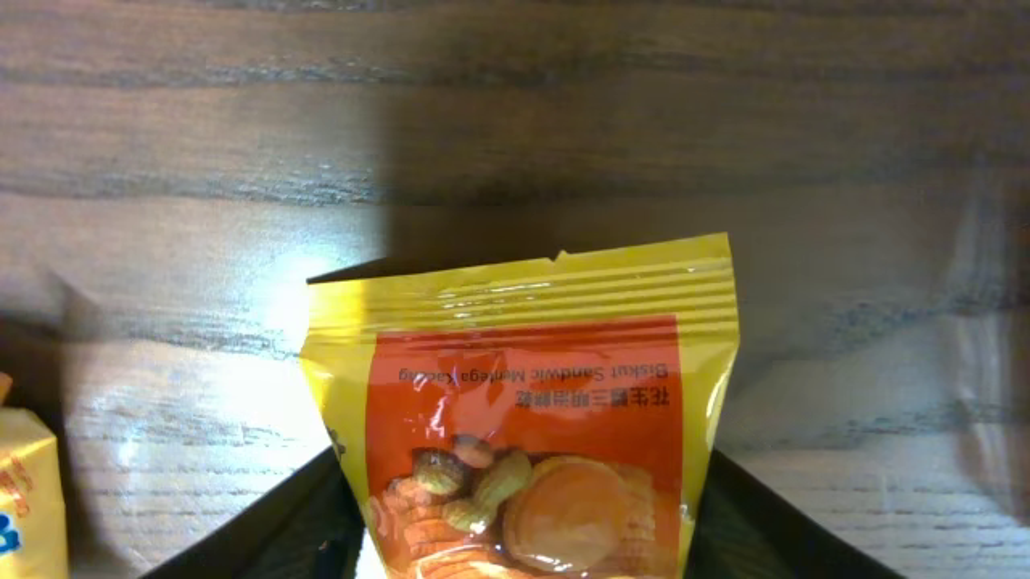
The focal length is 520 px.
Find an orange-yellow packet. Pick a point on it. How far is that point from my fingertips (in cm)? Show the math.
Where the fingertips would meet: at (508, 478), depth ≈ 9.5 cm
Orange-yellow packet: at (517, 380), depth ≈ 6.9 cm
Ahead = object depth - fingertip depth = 6.9 - 9.5 = -2.6 cm
Right of the fingertips ≈ 0.1 cm
Down from the fingertips ≈ -2.2 cm
Total distance = √(ahead² + right² + down²) = √((-2.6)² + 0.1² + (-2.2)²) = 3.4 cm
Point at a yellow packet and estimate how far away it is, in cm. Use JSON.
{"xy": [34, 541], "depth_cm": 9.5}
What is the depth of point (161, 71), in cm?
7.5
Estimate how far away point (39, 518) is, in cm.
9.6
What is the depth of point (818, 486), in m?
0.10
